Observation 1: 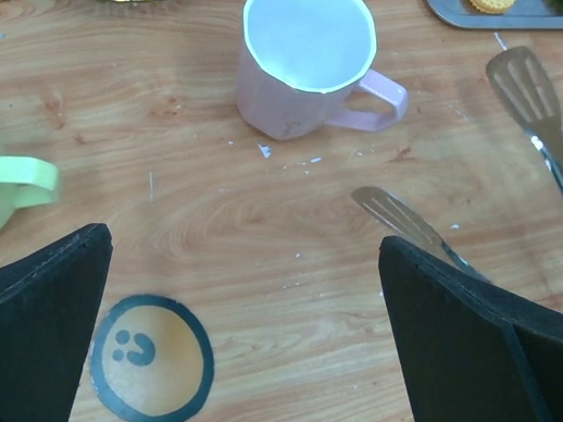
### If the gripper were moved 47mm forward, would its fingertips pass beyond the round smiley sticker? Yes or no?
yes

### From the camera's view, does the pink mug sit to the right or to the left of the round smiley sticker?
right

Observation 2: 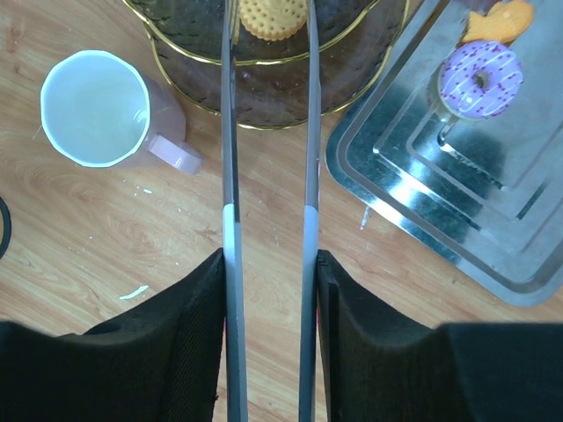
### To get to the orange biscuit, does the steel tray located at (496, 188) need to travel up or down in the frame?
up

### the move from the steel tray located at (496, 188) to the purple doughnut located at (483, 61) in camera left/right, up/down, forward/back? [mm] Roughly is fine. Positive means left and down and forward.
[+31, -107, -36]

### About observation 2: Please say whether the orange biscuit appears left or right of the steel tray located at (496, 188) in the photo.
left

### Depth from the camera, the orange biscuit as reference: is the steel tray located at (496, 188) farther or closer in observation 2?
farther

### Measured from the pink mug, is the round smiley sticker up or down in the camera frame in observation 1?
down

